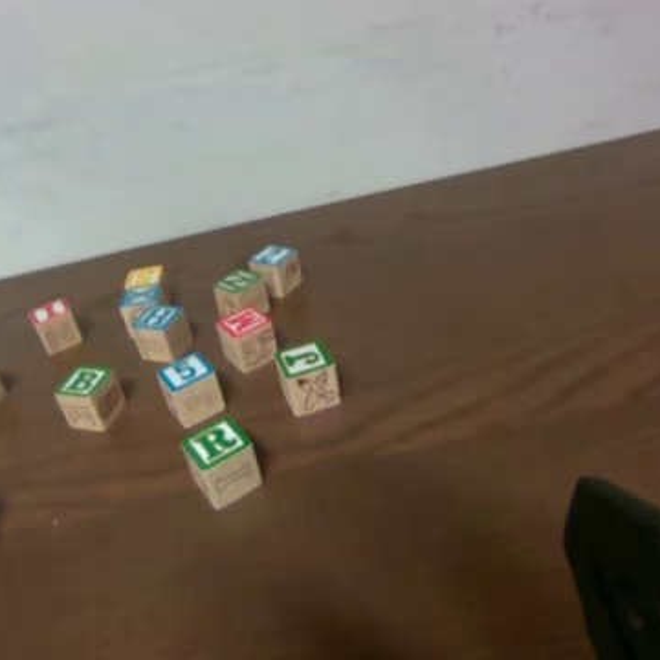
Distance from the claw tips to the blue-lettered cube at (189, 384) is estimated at 0.267 m.
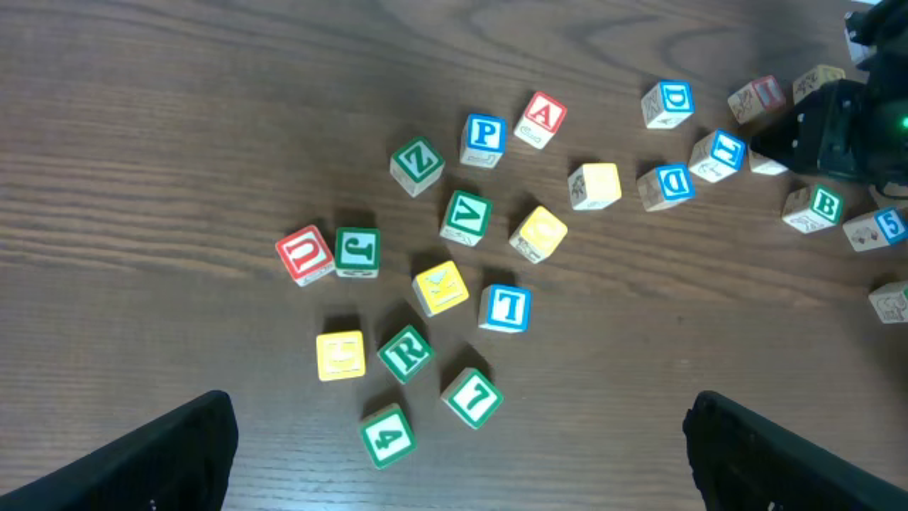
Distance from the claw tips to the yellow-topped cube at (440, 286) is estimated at 0.235 m.
